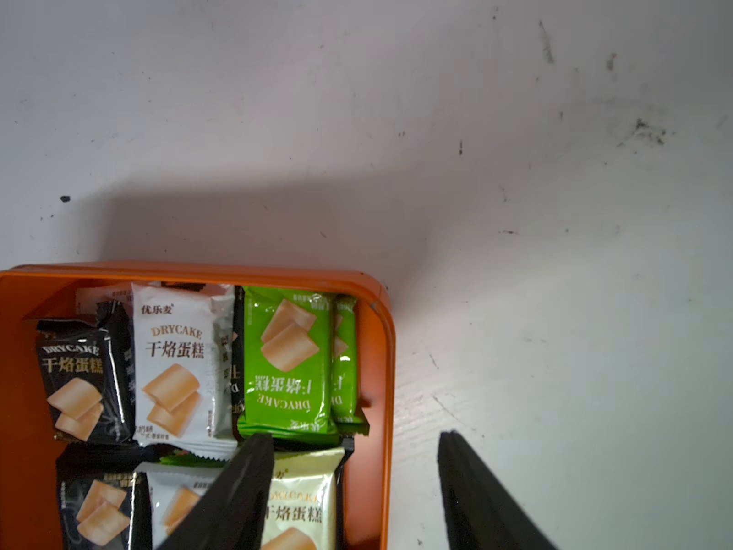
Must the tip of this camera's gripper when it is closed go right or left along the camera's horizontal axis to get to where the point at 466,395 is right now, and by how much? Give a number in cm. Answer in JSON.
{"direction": "right", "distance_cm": 6.0}

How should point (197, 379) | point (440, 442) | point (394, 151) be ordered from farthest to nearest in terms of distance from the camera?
point (394, 151), point (197, 379), point (440, 442)

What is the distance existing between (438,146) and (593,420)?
0.538 ft

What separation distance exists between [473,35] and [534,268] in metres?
0.119

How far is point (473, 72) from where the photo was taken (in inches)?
6.46

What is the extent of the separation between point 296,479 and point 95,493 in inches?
4.17

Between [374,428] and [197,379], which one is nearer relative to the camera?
[197,379]

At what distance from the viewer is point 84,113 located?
0.173 meters

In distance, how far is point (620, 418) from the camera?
177mm

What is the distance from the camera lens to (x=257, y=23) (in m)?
0.166

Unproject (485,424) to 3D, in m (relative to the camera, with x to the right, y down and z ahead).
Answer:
(0.067, 0.079, 0.180)

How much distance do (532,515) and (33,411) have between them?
0.272 meters

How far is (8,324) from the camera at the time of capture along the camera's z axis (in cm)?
13.7

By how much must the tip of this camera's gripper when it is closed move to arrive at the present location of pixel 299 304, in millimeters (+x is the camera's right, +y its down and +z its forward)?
(-27, -37, 47)

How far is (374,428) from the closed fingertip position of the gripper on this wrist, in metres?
0.088

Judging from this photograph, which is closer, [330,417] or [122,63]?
[330,417]

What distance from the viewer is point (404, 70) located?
0.164 m

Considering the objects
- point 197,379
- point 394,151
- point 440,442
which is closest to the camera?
point 440,442

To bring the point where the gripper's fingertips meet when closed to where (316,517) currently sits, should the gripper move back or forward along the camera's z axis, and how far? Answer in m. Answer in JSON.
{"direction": "forward", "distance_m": 0.054}

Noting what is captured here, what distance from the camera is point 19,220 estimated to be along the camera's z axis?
0.178 meters

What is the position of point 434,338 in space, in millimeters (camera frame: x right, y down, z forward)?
(38, 33, 176)

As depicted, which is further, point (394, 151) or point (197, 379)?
point (394, 151)

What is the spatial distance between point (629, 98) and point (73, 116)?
30.9cm

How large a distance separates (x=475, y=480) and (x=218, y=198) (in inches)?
6.76

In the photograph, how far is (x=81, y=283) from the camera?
16.3 centimetres

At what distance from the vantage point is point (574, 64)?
16.4cm

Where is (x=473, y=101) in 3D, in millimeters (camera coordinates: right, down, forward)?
(56, -85, 165)
